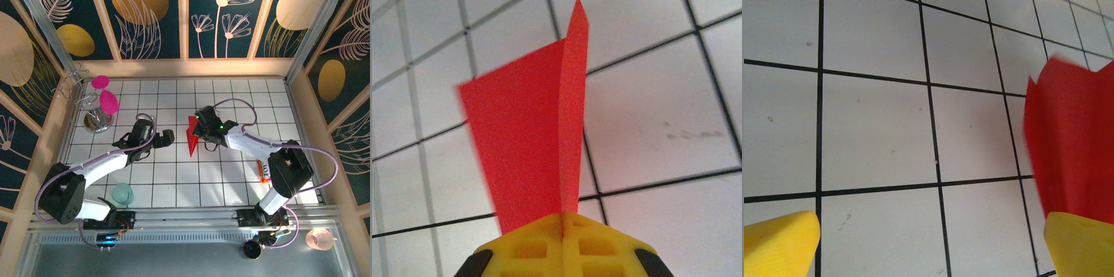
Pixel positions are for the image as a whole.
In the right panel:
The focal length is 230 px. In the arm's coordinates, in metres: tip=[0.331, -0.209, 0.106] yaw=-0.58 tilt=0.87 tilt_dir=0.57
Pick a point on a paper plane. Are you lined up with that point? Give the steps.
Paper plane: at (1071, 150)
Where the gripper would land if it went straight down: (875, 218)
Offset right in the image ~ 0.134 m
Offset up in the image ~ 0.052 m
Image right, in the arm's axes = (cos(yaw), sin(yaw)) = (cos(-0.58), sin(-0.58)) = (0.836, -0.548)
Image up, in the arm's axes = (-sin(yaw), cos(yaw)) = (0.548, 0.836)
Move = offset right * image right + offset up * image up = 0.134 * (0.836, -0.548) + 0.052 * (0.548, 0.836) = (0.141, -0.030) m
New position = tip + move = (0.331, -0.209) + (0.141, -0.030) = (0.472, -0.239) m
Distance to move = sqrt(0.141**2 + (-0.030)**2) = 0.144 m
Lined up (within 0.02 m)? 0.144 >= 0.02, so no
